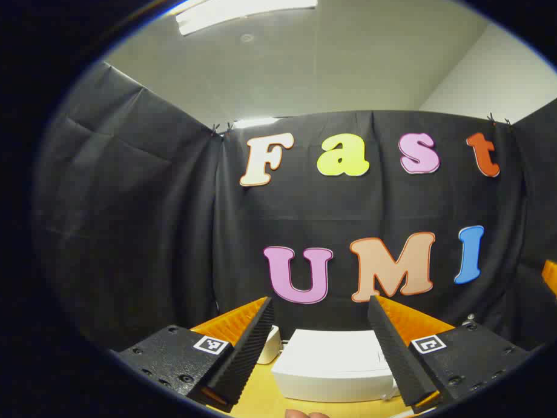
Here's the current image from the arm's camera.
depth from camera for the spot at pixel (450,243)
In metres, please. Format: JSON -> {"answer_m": 0.523}
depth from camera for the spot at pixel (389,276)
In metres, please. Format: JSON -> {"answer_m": 0.601}
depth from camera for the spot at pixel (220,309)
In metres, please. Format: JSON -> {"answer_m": 0.834}
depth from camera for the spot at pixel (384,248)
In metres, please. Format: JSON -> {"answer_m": 0.629}
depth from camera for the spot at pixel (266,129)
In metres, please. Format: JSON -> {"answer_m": 1.017}
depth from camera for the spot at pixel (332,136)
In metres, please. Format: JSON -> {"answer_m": 0.845}
